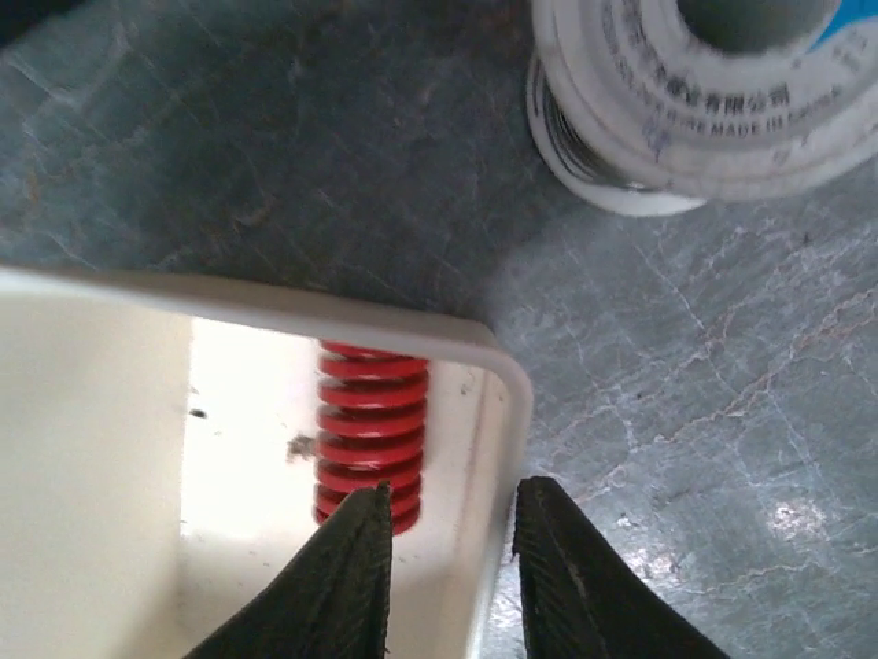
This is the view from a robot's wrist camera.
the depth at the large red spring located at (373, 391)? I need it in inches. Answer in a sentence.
The depth is 5 inches.
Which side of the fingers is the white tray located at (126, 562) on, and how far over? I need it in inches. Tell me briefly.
3 inches to the left.
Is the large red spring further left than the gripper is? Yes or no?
Yes.
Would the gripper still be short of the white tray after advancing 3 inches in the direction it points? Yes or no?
No.
